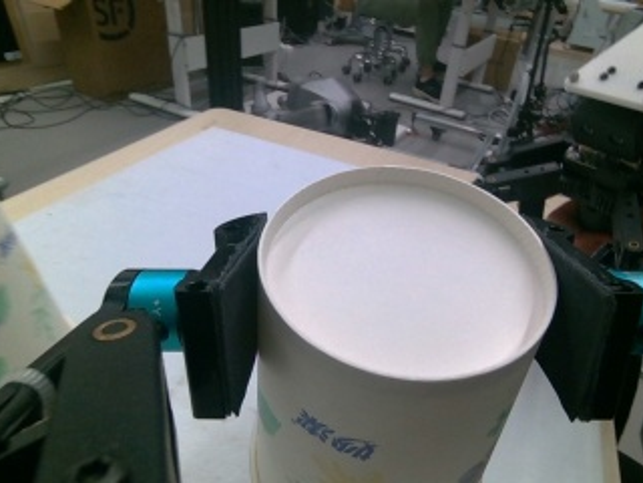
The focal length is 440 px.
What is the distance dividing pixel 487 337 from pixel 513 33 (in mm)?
3580

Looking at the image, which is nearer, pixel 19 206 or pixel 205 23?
pixel 19 206

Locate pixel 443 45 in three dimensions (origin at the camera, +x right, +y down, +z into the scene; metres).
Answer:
(0.856, -1.374, 2.995)

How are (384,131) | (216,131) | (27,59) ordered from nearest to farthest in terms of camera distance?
(216,131) < (384,131) < (27,59)

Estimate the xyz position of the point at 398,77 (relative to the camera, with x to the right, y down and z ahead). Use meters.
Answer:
(0.577, -1.212, 3.190)

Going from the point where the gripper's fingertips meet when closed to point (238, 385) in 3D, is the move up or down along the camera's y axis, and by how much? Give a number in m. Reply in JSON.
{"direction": "down", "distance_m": 0.020}

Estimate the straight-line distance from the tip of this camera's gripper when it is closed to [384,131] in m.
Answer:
1.95

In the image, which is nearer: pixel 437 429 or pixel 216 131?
pixel 437 429

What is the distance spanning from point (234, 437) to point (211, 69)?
1.30 m

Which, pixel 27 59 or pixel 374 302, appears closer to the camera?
pixel 374 302

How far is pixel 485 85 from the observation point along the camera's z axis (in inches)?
121.51

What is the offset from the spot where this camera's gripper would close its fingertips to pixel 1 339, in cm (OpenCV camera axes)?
(-12.3, 2.5, 3.8)

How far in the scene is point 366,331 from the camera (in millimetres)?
80

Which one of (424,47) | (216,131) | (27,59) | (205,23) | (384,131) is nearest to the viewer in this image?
(216,131)

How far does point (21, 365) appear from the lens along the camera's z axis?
15.9cm

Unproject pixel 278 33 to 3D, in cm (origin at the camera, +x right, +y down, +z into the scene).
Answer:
(-25.0, -122.7, 258.4)

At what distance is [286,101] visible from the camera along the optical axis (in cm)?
216.4

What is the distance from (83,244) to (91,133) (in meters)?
1.92

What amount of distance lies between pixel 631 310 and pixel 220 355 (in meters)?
0.07

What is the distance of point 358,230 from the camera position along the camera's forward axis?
96mm

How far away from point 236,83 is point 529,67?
3.616 ft

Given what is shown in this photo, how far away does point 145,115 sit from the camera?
2.27 metres

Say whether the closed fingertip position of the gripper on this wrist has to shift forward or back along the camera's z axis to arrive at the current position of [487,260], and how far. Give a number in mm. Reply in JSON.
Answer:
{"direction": "back", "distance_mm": 22}

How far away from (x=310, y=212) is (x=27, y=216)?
424 millimetres

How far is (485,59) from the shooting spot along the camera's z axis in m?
2.87

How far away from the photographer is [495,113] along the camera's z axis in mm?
2690

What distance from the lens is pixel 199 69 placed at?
2.23 metres
